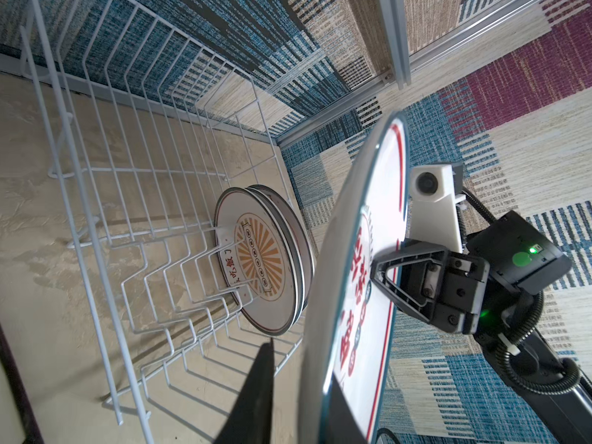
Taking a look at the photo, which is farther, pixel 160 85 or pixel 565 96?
pixel 565 96

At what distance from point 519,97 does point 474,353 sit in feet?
1.90

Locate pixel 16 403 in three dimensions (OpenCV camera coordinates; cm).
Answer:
(-20.3, 12.3, 18.1)

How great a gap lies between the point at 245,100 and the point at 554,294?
77.5 centimetres

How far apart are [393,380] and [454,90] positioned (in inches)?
29.64

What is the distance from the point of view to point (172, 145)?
41.3 centimetres

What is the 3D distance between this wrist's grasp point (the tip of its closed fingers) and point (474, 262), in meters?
0.21

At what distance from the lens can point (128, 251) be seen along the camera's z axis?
0.31m

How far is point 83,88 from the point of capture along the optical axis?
1.028 feet

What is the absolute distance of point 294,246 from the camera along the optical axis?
302 millimetres

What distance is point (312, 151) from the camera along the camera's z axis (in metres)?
0.78

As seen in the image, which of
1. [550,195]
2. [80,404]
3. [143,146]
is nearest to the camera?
[80,404]

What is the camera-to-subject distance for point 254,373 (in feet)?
0.25

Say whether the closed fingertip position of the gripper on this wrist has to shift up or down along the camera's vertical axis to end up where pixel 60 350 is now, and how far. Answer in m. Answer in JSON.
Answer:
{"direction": "down", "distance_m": 0.064}

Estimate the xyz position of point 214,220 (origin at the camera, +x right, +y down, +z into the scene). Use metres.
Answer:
(-0.131, -0.003, 0.398)

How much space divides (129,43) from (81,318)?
1.049 ft

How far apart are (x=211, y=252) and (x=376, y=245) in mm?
302

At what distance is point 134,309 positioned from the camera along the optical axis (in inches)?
11.60

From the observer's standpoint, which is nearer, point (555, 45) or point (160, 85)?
point (160, 85)

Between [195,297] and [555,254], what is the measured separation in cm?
42.8

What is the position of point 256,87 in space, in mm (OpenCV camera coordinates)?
(-81, -257, 498)

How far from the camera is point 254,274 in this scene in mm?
367

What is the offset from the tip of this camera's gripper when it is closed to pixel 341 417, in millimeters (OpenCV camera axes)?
(12, -2, -32)

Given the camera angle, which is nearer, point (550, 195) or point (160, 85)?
point (160, 85)

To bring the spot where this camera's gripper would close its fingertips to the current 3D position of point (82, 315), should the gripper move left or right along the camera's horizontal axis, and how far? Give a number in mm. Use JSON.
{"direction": "left", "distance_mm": 217}

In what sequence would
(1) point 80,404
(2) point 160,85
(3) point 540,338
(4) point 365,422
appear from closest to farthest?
1. (4) point 365,422
2. (1) point 80,404
3. (3) point 540,338
4. (2) point 160,85

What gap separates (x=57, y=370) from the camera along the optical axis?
22.7 centimetres
